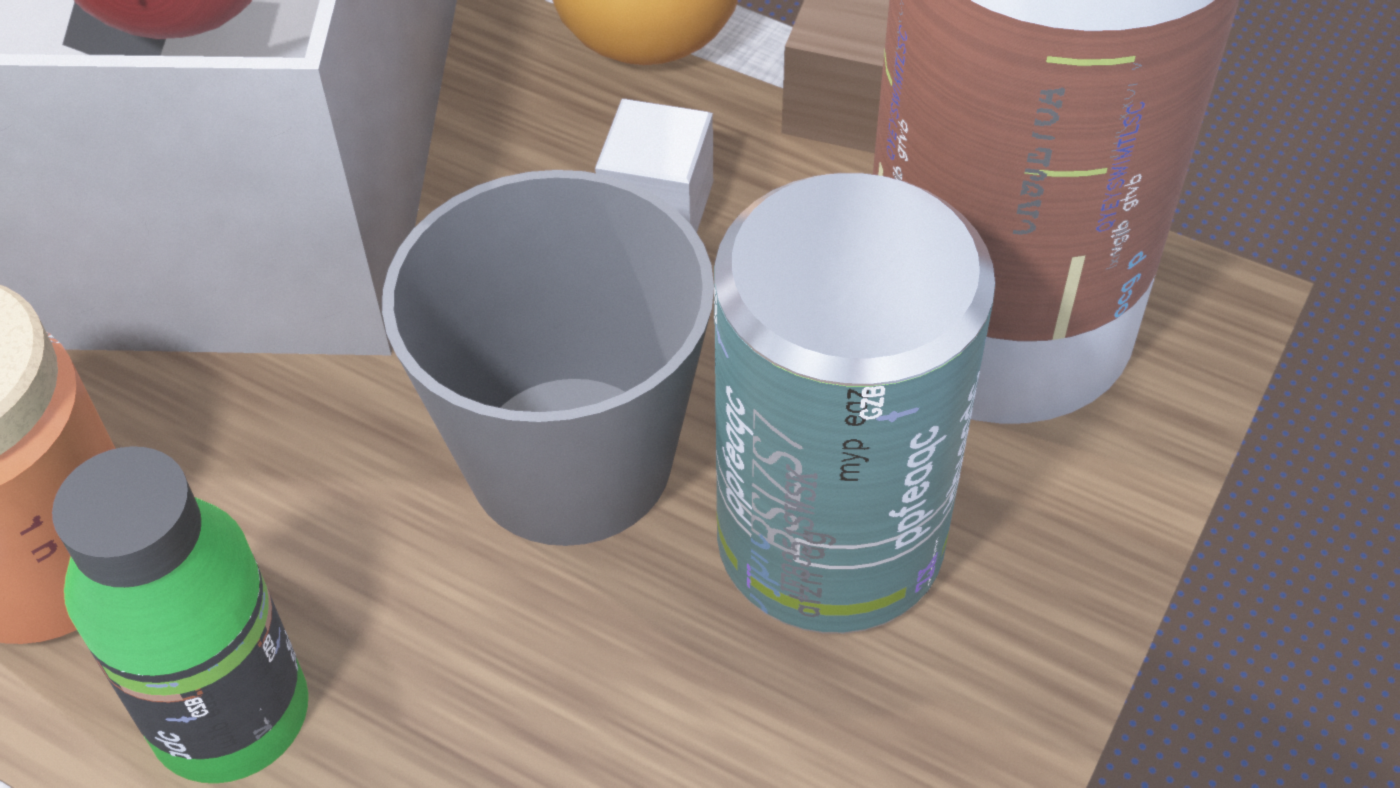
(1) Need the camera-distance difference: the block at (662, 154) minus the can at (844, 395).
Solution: approximately 15.9 centimeters
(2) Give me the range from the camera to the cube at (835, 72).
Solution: approximately 56.5 centimeters
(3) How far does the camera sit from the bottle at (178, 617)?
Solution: approximately 39.0 centimeters
